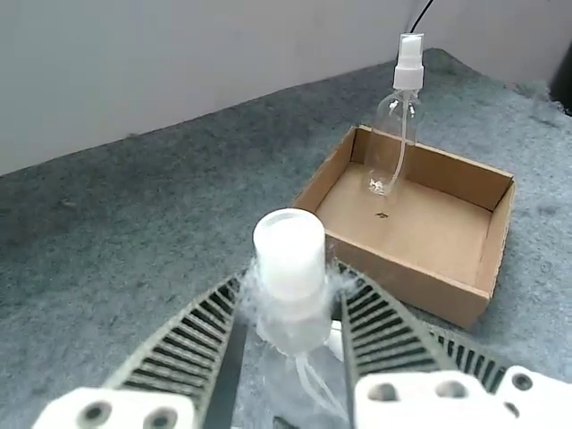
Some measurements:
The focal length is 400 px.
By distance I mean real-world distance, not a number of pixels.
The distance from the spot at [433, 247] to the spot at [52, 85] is 14.4 inches.
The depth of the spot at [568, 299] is 12.5 inches.
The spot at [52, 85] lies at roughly 14.2 inches from the camera.
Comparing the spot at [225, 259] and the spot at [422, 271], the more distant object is the spot at [225, 259].
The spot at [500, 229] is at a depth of 13.0 inches.
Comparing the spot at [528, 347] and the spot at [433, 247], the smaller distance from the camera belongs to the spot at [528, 347].
